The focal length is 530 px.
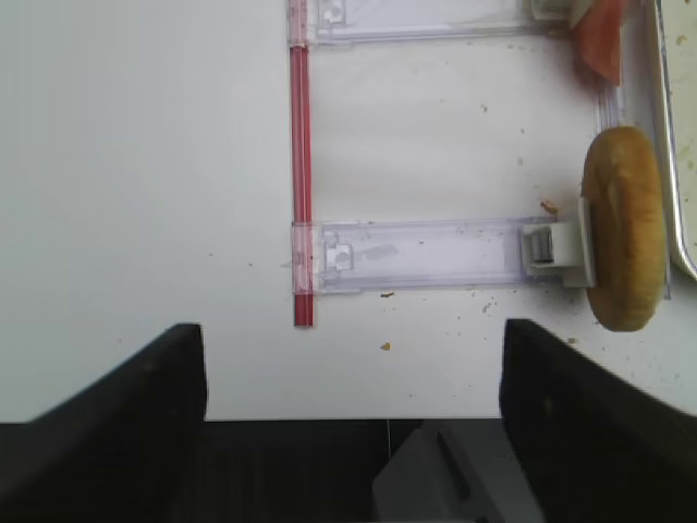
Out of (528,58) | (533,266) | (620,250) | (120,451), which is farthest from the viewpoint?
(528,58)

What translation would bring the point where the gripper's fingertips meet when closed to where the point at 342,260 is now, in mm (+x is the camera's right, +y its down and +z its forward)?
(-5, -15, 166)

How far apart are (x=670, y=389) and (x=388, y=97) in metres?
0.21

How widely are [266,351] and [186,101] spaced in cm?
14.4

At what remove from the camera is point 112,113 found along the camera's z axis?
29.9 cm

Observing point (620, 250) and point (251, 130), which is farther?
point (251, 130)

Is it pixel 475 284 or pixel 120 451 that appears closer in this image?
pixel 120 451

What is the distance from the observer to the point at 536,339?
105mm

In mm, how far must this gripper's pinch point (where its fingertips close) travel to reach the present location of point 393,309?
165

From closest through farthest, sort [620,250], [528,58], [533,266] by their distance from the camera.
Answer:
[620,250]
[533,266]
[528,58]

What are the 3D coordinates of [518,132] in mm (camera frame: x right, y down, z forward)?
(92, -56, 290)

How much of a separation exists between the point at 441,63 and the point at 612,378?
23.8 cm

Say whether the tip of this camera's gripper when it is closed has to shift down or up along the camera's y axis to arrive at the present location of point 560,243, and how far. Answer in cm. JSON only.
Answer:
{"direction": "up", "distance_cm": 2.5}

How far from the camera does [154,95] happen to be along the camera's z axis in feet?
0.98

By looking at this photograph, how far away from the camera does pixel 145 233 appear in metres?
0.29

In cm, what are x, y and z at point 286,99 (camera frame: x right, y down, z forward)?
(-3.5, -7.6, 29.6)

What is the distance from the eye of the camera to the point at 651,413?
3.06 inches

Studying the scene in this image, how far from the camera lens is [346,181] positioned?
0.955ft

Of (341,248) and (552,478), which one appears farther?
(341,248)

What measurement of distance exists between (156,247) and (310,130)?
0.11m

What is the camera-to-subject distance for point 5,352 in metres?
0.29

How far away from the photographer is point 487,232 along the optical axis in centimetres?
28.5

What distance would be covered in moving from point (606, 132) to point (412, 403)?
6.31 inches

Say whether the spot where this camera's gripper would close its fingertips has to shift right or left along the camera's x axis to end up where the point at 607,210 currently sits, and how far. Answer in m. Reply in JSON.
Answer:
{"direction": "right", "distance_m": 0.103}

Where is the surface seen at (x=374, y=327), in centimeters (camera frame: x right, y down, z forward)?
(1.3, 4.8, 28.4)

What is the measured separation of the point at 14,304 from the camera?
29.2cm

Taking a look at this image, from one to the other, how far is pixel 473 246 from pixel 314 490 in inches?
26.94
